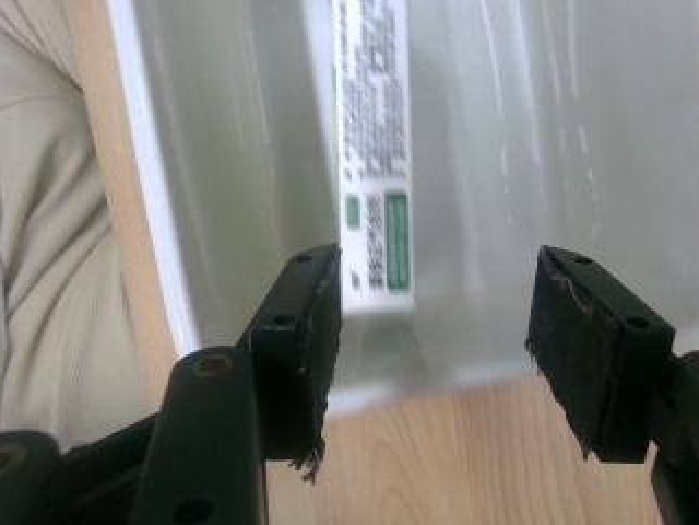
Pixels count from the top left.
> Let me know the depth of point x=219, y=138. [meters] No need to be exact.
0.27
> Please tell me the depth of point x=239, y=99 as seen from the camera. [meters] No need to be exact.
0.27
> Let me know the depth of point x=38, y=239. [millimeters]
314
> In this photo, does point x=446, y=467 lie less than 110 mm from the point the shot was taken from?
Nope
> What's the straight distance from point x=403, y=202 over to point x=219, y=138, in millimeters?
143
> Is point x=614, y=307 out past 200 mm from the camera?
Nope
